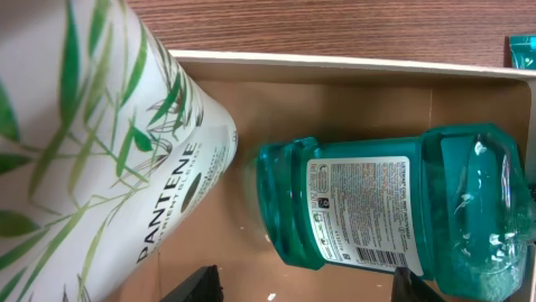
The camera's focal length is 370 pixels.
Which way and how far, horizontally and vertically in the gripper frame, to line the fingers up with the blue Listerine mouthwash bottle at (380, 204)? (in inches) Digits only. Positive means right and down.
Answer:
[+1.3, +0.8]
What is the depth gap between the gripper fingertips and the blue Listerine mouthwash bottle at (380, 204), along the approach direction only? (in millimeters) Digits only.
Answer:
68
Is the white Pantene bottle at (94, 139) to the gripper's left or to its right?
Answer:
left
